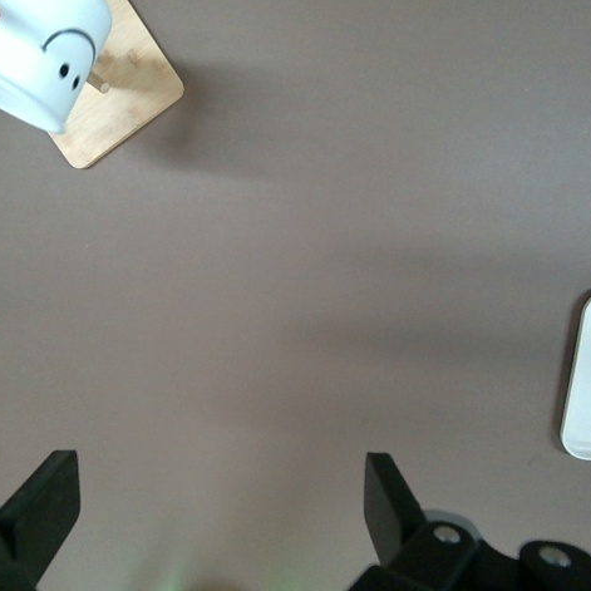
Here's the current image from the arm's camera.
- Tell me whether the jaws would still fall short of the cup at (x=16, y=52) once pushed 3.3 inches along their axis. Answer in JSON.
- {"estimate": true}
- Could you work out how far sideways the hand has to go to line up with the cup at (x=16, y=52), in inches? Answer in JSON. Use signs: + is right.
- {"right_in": -4.8}
